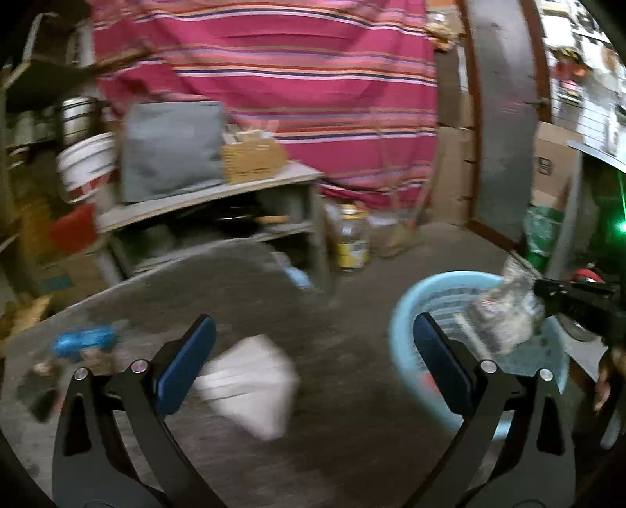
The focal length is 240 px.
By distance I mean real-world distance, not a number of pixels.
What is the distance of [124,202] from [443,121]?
1865mm

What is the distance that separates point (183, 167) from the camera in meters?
0.688

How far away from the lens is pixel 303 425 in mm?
168

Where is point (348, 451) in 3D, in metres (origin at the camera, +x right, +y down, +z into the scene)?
(0.028, 0.161, 0.140)

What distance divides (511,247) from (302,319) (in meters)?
1.536

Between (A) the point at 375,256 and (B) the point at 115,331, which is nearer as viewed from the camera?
(B) the point at 115,331

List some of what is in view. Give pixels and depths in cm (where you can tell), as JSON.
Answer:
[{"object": "crumpled white paper", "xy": [250, 383], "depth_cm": 18.7}, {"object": "dark round table", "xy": [234, 281], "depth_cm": 35.7}, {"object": "blue wrapper", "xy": [84, 342]}, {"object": "basket", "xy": [403, 312], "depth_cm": 26.0}]

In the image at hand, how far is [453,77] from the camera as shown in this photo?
1.085m

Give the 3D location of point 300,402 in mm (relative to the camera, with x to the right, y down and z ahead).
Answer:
(-11, 139, 188)

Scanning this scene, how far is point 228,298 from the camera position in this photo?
1.066 feet

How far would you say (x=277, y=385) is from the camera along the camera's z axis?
183mm

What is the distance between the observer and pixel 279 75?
87.9 cm

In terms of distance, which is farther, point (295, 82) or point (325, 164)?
point (325, 164)

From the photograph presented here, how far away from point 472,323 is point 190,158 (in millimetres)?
829

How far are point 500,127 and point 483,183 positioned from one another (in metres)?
0.405

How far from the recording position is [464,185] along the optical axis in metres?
1.376

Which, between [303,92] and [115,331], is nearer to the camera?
[115,331]

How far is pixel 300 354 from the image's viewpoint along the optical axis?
9.35 inches
